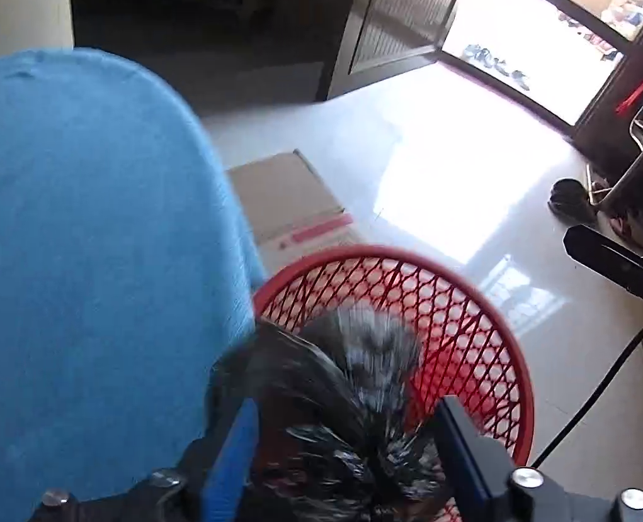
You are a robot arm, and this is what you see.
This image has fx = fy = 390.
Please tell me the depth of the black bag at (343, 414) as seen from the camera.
0.12 metres
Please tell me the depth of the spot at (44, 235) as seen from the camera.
0.22 metres
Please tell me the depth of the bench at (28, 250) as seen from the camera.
0.21 metres
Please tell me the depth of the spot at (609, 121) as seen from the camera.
1.59 metres
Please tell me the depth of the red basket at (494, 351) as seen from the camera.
0.31 metres
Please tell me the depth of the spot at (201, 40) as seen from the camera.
1.63 metres
